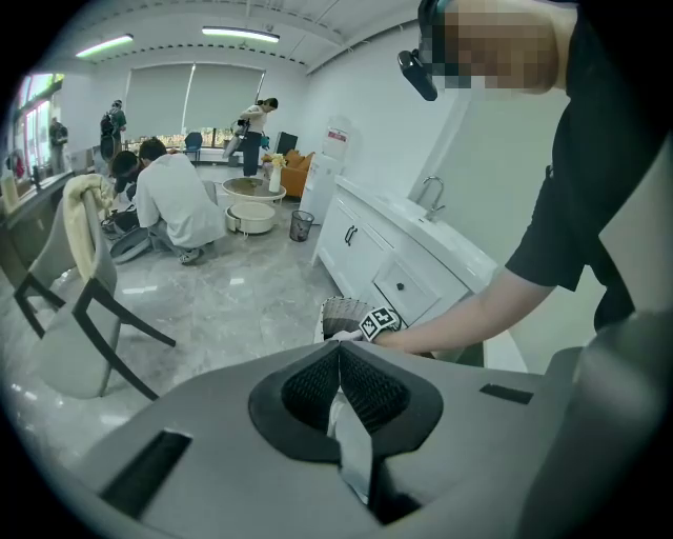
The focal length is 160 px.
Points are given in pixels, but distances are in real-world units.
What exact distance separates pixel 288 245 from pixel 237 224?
1.854ft

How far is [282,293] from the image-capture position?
1.15m

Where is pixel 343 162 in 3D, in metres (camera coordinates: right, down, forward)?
(0.073, -1.260, 1.755)

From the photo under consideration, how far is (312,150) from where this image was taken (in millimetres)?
2663

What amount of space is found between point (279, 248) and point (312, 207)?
767 millimetres

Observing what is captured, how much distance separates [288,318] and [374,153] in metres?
1.67

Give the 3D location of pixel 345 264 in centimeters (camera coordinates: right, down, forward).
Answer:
(5.4, -0.2, 106.9)

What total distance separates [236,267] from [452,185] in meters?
1.82

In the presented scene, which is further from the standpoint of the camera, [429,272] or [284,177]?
[284,177]

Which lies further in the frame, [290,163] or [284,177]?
[290,163]

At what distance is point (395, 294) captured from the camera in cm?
73.6

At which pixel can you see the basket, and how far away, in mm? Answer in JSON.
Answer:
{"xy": [341, 314], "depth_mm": 793}

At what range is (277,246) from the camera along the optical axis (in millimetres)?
1557

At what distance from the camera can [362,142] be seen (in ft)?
4.89

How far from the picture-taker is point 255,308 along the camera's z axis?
974mm

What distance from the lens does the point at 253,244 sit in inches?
57.59

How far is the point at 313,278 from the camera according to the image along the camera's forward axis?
137.7cm

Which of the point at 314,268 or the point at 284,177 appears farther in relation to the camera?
the point at 284,177
